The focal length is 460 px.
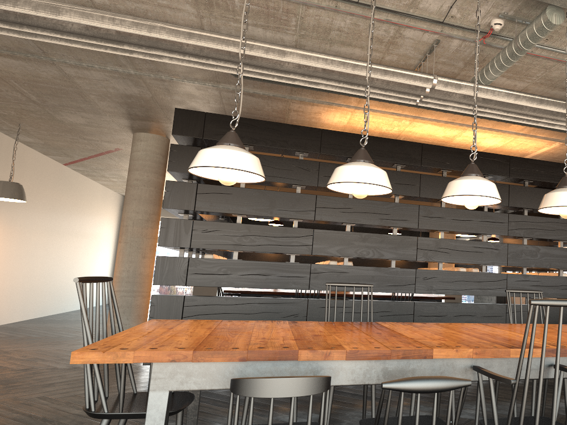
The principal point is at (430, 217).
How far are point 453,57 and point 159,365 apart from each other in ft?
11.3

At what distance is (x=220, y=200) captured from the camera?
4853 mm

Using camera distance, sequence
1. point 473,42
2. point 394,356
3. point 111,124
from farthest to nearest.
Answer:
point 111,124
point 473,42
point 394,356

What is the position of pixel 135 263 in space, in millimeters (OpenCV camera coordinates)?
(-4313, 676, 6769)

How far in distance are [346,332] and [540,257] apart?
4.06 metres

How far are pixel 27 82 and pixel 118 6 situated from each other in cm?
268

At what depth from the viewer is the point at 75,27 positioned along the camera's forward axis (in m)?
3.22

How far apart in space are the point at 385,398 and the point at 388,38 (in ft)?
10.4

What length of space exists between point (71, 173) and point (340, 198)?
26.9 feet

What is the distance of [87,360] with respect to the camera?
5.16 ft

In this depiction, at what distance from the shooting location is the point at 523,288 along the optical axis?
5.91 metres

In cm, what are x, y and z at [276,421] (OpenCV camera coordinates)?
(-112, 150, 339)

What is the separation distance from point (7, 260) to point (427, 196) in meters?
7.54

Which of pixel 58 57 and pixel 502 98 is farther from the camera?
pixel 58 57

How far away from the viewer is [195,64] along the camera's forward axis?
3738mm

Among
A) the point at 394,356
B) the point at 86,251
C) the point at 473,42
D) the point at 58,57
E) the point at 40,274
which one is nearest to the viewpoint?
the point at 394,356

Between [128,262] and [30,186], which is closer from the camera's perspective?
[128,262]

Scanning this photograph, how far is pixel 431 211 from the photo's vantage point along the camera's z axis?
221 inches

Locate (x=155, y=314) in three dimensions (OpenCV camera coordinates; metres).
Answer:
(-2.70, 0.96, 4.55)

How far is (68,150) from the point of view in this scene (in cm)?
827

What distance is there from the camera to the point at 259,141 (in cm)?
505

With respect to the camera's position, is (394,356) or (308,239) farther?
(308,239)

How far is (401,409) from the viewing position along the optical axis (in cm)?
170
